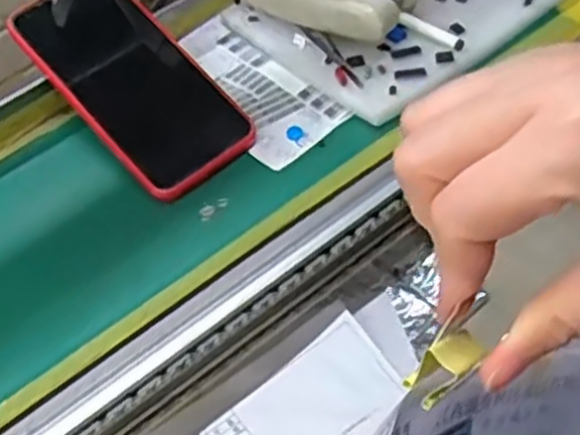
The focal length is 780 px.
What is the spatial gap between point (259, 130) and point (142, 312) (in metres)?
0.145

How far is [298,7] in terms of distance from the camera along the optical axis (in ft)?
1.641

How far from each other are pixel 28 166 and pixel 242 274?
16.5 centimetres

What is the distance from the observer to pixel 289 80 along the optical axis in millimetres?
508

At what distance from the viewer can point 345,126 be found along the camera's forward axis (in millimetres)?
477

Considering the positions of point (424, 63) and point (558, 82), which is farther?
point (424, 63)

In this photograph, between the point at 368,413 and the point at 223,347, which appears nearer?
the point at 223,347

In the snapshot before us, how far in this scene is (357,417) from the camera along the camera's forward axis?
0.476 meters

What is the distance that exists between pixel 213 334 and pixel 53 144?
17.3 centimetres

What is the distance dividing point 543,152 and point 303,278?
0.263 metres

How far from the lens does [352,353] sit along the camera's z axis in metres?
0.496

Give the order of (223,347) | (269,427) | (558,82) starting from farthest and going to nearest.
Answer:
1. (269,427)
2. (223,347)
3. (558,82)

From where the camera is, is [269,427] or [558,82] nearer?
[558,82]

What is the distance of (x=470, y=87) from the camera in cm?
21.4

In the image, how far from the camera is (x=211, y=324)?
414 millimetres

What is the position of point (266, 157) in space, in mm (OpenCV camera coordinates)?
(-14, -36, 475)

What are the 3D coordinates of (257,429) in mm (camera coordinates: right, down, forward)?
(-20, 132, 477)

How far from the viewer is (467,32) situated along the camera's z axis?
50.5 centimetres

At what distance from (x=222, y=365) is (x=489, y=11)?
28.8 centimetres

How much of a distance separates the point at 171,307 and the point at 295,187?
0.335 feet

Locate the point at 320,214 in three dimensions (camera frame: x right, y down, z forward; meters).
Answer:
(0.017, -0.001, 0.440)

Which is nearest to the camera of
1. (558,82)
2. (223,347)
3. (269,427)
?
(558,82)

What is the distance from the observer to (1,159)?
0.492 m
